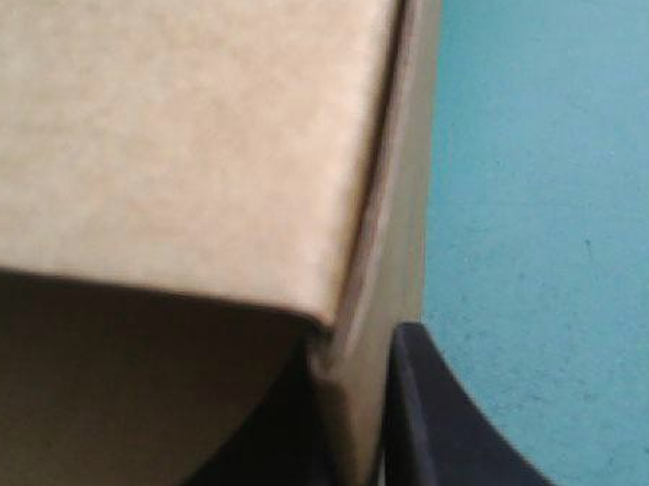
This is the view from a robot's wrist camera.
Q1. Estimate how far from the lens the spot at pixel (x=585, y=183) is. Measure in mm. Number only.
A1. 332

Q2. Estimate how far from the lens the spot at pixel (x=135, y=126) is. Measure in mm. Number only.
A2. 86

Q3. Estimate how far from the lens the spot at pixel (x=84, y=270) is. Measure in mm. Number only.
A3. 76

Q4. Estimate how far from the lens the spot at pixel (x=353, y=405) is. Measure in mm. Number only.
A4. 80

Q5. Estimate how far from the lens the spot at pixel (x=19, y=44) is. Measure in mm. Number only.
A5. 94

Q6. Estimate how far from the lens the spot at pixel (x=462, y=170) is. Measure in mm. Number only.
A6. 343

